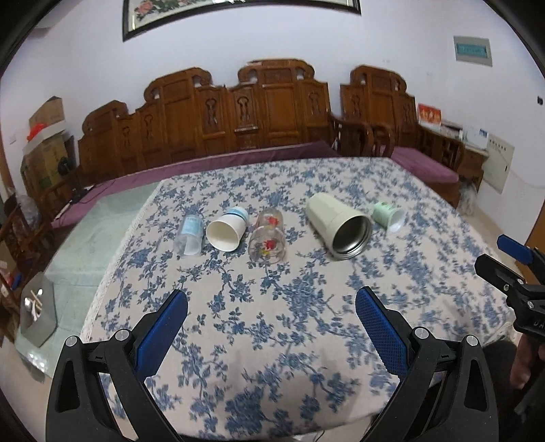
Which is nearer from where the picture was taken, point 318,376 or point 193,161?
point 318,376

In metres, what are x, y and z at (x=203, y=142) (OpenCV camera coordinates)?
(-0.476, -0.609, 1.297)

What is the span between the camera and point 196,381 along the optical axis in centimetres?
21.2

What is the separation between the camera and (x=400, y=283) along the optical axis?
0.314 meters

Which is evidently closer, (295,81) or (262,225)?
(262,225)

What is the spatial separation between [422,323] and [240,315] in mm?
292

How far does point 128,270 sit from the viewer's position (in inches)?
14.85

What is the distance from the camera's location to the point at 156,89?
3.551ft

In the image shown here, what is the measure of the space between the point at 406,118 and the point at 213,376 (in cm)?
192.7

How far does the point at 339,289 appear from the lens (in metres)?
0.323

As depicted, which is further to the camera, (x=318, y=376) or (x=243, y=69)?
(x=243, y=69)

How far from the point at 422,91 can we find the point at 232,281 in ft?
6.727

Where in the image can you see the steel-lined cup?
[341,228]

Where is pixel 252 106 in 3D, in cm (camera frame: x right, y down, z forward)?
(-13.3, -84.2, 122.9)

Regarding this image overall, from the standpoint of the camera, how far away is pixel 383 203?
0.432 m

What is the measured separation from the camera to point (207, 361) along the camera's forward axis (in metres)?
0.238

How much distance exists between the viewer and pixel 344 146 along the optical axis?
3.641ft

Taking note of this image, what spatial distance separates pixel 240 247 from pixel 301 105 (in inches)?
49.09
